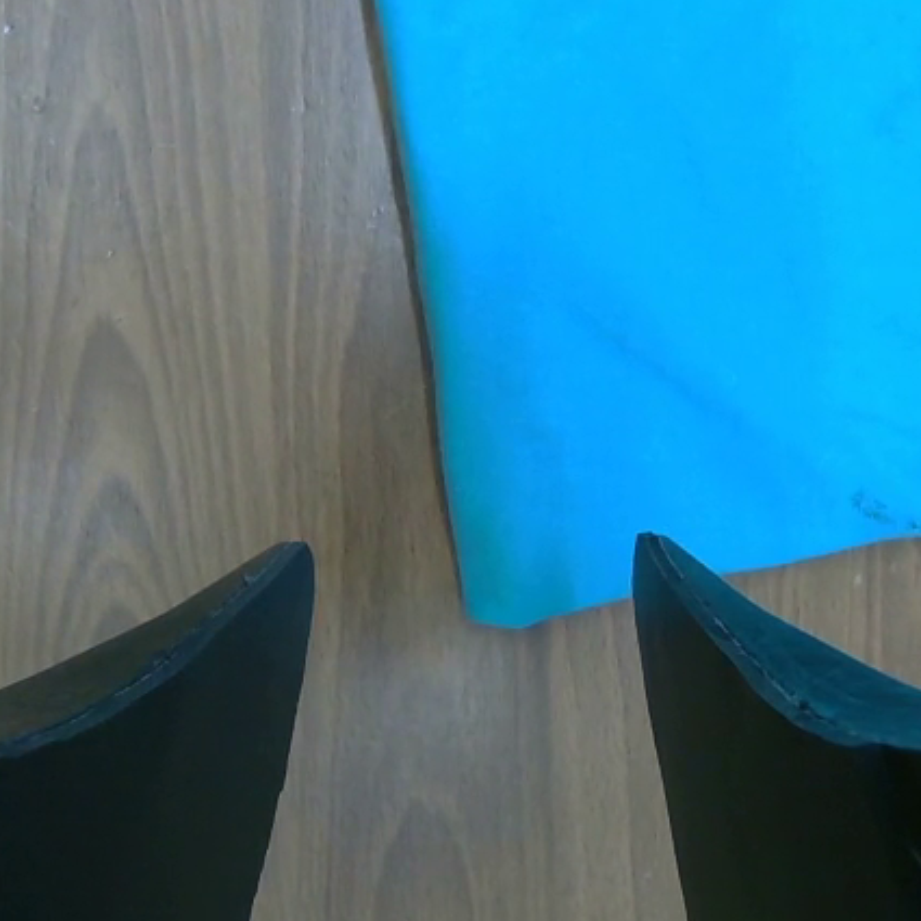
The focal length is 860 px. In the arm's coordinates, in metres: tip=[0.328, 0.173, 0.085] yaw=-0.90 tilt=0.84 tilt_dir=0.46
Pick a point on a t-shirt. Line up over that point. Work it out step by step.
T-shirt: at (802, 215)
Spot straight below the gripper: (425, 515)
Offset right in the image ≈ 0.094 m
Offset up in the image ≈ 0.071 m
Image right, in the arm's axes = (cos(yaw), sin(yaw)) = (cos(-0.90), sin(-0.90)) = (0.622, -0.783)
Image up, in the arm's axes = (-sin(yaw), cos(yaw)) = (0.783, 0.622)
Move = offset right * image right + offset up * image up = 0.094 * (0.622, -0.783) + 0.071 * (0.783, 0.622) = (0.114, -0.029) m
Target = tip + move = (0.328, 0.173) + (0.114, -0.029) = (0.442, 0.144) m
Distance to move = sqrt(0.114^2 + (-0.029)^2) = 0.118 m
Lined up before moving (within 0.02 m)? 0.118 >= 0.02, so no
